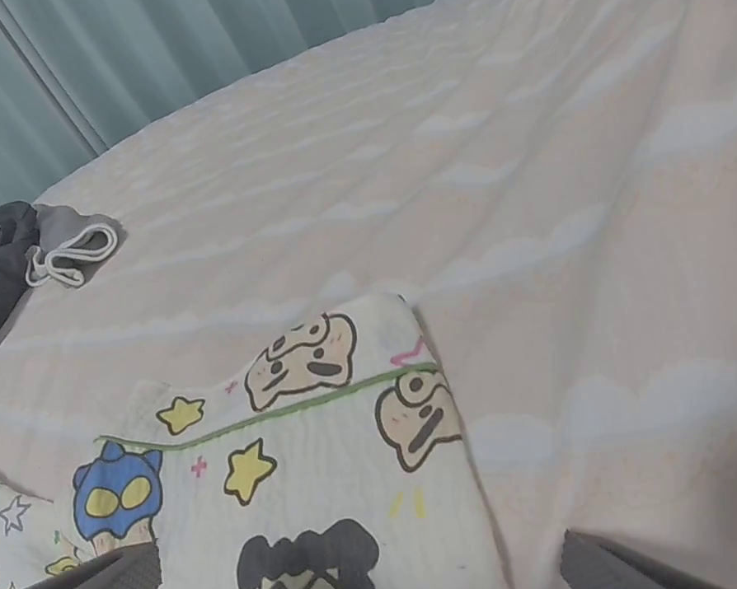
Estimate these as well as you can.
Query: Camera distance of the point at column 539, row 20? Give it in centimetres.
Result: 30.3 cm
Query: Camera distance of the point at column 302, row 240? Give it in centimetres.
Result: 25.9 cm
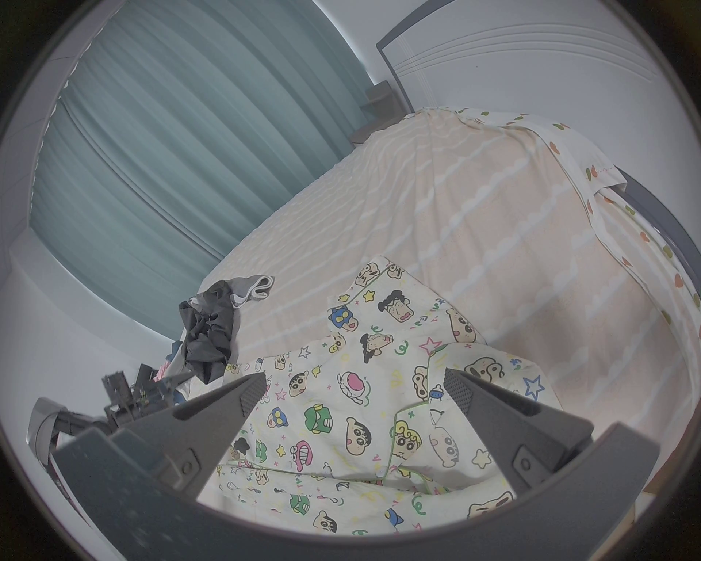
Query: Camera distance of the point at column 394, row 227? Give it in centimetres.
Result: 38.0 cm
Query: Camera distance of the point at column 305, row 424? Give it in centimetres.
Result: 24.1 cm
